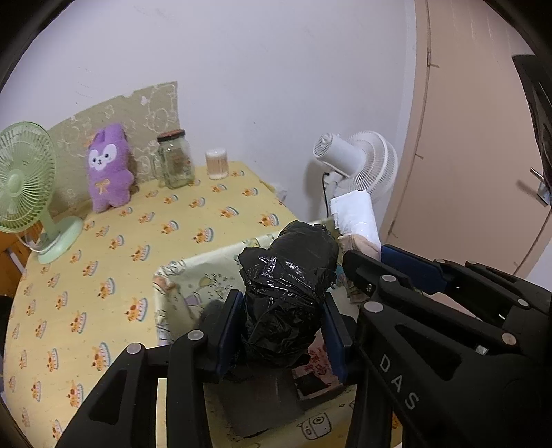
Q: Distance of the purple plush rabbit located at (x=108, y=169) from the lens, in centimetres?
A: 36.8cm
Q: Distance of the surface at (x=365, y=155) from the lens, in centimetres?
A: 61.5cm
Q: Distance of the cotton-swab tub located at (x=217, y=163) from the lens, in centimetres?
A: 49.4cm
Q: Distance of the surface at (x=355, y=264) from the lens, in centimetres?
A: 12.0cm
